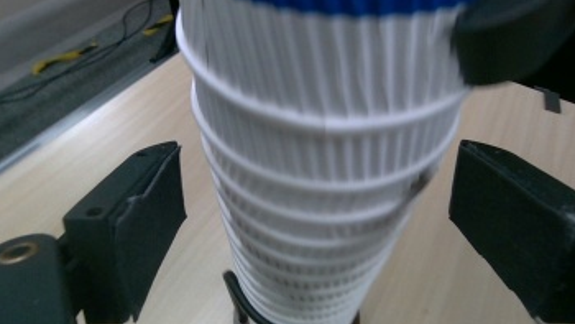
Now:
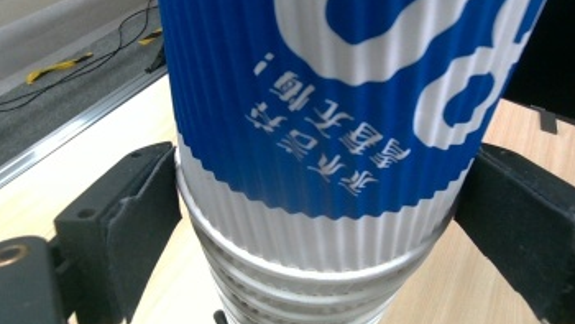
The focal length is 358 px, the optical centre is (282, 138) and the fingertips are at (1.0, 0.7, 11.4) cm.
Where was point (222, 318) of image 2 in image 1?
[230, 278]
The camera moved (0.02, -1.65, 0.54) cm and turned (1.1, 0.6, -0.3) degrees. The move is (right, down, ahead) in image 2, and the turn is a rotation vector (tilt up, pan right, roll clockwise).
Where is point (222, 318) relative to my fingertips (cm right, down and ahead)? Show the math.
Same point in image 1: (230, 278)
Lens distortion: small
Without the rotation = (230, 278) rotated by (-1.1, -0.6, 0.3) degrees = (225, 286)
Shift in y = 286 − 318 = -32 px
Pixels from centre = 286 − 138 = 148 px
Depth = (focal length × move down − pixels from centre × move ahead) ÷ shift = (358 × (-1.65) − 148 × 0.54) ÷ (-32) = (-590.7 − 79.92) ÷ (-32) = -670.62 ÷ (-32) = 21.0 cm
Right of the camera = (x − centre x) × depth ÷ focal length = (222 − 282) × 21.0 ÷ 358 = -3.5 cm
Down from the camera = (y − centre y) × depth ÷ focal length = (318 − 138) × 21.0 ÷ 358 = 10.6 cm
Offset = (right, down, depth) − fingertips = (-3.5, 10.6, 21.0) − (1.0, 0.7, 11.4) = (-4.5, 9.9, 9.6) cm
Would the fingertips close on that exact spot? no
